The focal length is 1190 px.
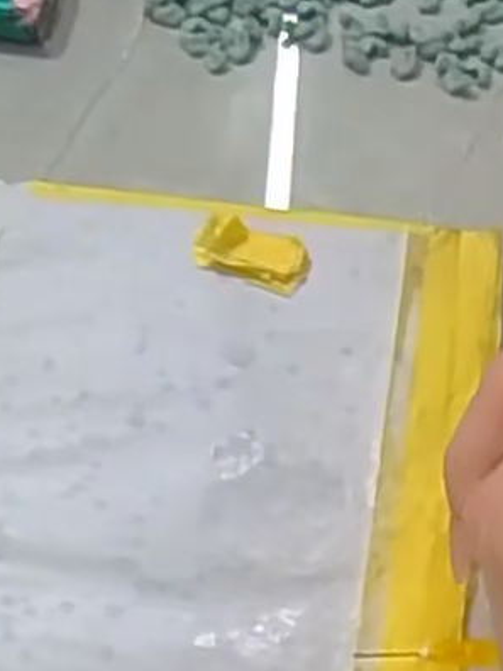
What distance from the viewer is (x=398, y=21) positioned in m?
0.305

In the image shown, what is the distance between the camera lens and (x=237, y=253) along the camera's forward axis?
261mm

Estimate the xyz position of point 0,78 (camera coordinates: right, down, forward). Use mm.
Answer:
(-61, -62, 299)

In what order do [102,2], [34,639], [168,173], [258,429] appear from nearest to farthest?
[34,639] → [258,429] → [168,173] → [102,2]

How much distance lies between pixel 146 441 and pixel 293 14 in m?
0.125

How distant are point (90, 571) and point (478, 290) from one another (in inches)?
4.04

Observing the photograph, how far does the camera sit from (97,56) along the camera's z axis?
0.302m

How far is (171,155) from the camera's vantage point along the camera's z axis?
0.933 feet

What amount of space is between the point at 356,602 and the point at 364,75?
0.136 meters

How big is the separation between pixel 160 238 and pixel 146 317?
21 millimetres

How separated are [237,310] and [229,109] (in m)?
0.060

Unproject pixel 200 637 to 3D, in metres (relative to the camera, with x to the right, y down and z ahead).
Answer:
(-0.010, 0.056, 0.217)

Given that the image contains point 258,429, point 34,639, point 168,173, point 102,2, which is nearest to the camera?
point 34,639

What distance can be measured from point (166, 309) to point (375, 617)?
8.0 cm

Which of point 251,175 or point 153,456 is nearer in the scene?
point 153,456

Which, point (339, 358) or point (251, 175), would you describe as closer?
point (339, 358)

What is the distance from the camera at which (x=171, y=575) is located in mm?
224

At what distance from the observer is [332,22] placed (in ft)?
0.995

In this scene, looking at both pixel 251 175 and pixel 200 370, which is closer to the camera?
pixel 200 370

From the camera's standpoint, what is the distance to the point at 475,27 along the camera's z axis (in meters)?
0.303

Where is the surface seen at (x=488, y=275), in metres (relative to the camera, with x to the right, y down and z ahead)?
(0.051, -0.013, 0.261)

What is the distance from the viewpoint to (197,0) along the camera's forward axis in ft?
1.009

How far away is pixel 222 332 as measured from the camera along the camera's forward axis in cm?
25.1
